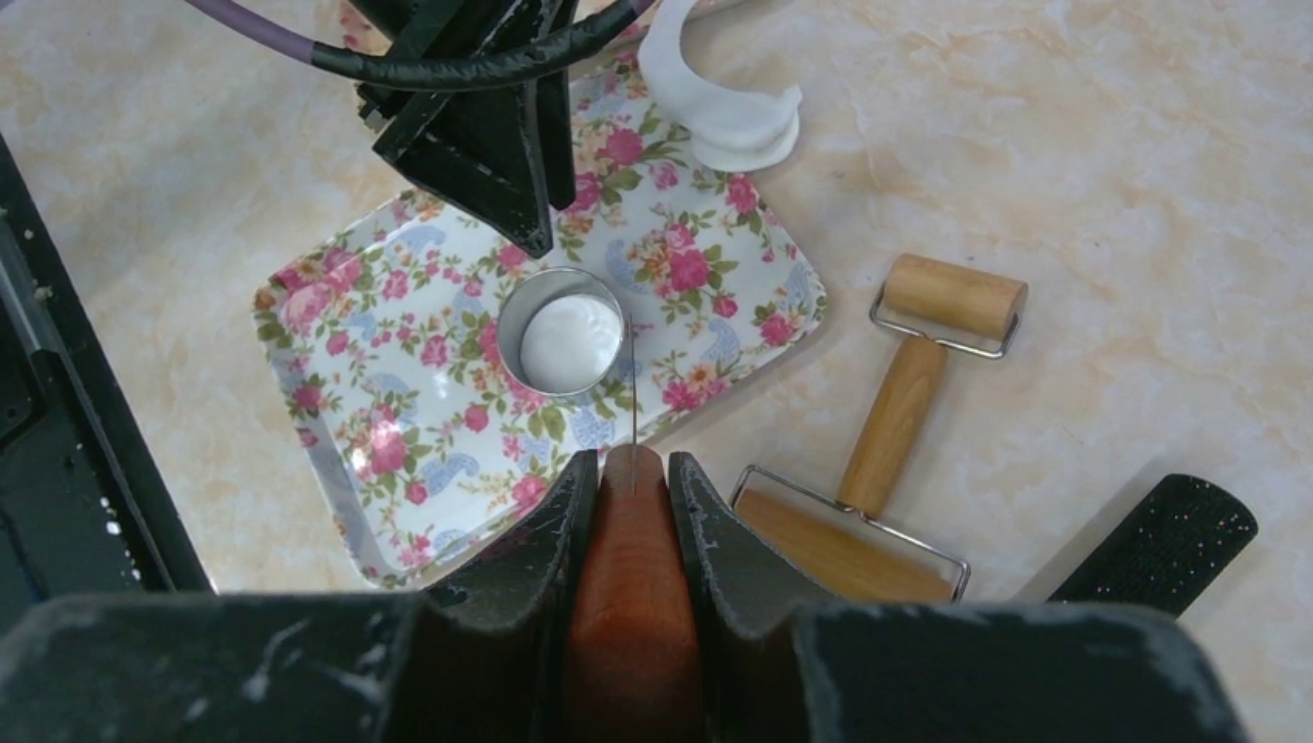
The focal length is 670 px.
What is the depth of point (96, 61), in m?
0.505
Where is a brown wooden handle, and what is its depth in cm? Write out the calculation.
Position in the image: (909, 386)
Opposite edges: (857, 508), (928, 341)
Size in the image = sqrt((928 - 857)^2 + (508 - 341)^2) = 181 px
Physical size ≈ 8.8 cm
Depth = focal length * physical size / size in the image = 670 * 8.8 / 181 = 32.6 cm
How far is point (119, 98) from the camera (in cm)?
49.3
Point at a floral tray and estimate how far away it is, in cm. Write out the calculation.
Position in the image: (440, 448)
Opposite edges: (308, 456), (742, 175)
Size in the image = sqrt((742 - 308)^2 + (456 - 175)^2) = 517 px
Physical size ≈ 30.3 cm
Depth = focal length * physical size / size in the image = 670 * 30.3 / 517 = 39.3 cm
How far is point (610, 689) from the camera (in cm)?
7.3
